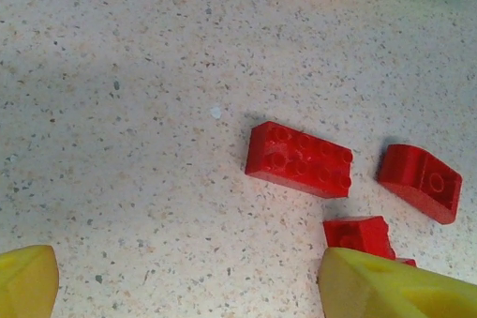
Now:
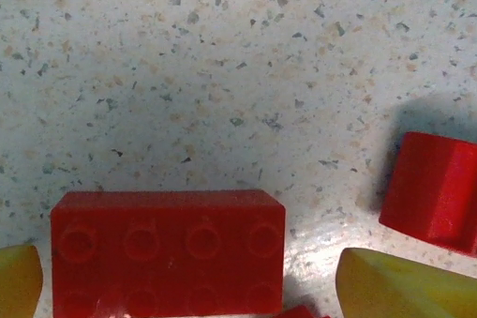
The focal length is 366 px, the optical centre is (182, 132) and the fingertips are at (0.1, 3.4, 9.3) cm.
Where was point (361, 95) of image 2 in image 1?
[369, 127]
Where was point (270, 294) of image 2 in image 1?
[347, 182]
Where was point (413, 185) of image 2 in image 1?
[394, 162]
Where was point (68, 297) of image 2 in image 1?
[271, 157]
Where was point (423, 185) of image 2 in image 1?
[398, 162]
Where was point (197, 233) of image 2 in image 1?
[324, 144]
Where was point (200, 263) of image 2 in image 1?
[324, 158]
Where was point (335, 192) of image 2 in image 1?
[359, 166]
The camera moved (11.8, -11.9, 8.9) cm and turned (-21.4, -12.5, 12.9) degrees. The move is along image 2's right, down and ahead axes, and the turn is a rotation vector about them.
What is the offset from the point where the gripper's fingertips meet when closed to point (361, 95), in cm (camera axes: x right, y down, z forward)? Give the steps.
Same point in image 1: (369, 127)
Lens distortion: small
Without the rotation = (369, 127) rotated by (21.4, 12.5, -12.9) degrees = (489, -97)
Disparity in y = -97 − 95 = -192 px
Pixels from centre = -97 − 132 = -229 px
Depth = (focal length × move down − pixels from centre × move ahead) / disparity = (366 × (-11.9) − (-229) × 8.9) / (-192) = (-4355.4 − (-2038.1)) / (-192) = -2317.3 / (-192) = 12.1 cm
Right of the camera = (x − centre x) × depth / focal length = (361 − 182) × 12.1 / 366 = 5.9 cm
Down from the camera = (y − centre y) × depth / focal length = (95 − 132) × 12.1 / 366 = -1.2 cm
From the fingertips = (right, down, depth) − fingertips = (5.9, -1.2, 12.1) − (0.1, 3.4, 9.3) = (5.8, -4.6, 2.8) cm
Between the fingers? no
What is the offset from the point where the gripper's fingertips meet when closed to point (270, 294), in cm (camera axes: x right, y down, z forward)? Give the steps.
Same point in image 1: (347, 182)
Lens distortion: small
Without the rotation = (347, 182) rotated by (21.4, 12.5, -12.9) degrees = (457, -15)
Disparity in y = -15 − 294 = -309 px
Pixels from centre = -15 − 132 = -147 px
Depth = (focal length × move down − pixels from centre × move ahead) / disparity = (366 × (-11.9) − (-147) × 8.9) / (-309) = (-4355.4 − (-1308.3)) / (-309) = -3047.1 / (-309) = 9.9 cm
Right of the camera = (x − centre x) × depth / focal length = (270 − 182) × 9.9 / 366 = 2.4 cm
Down from the camera = (y − centre y) × depth / focal length = (294 − 132) × 9.9 / 366 = 4.4 cm
From the fingertips = (right, down, depth) − fingertips = (2.4, 4.4, 9.9) − (0.1, 3.4, 9.3) = (2.3, 1.0, 0.6) cm
Between the fingers? maybe
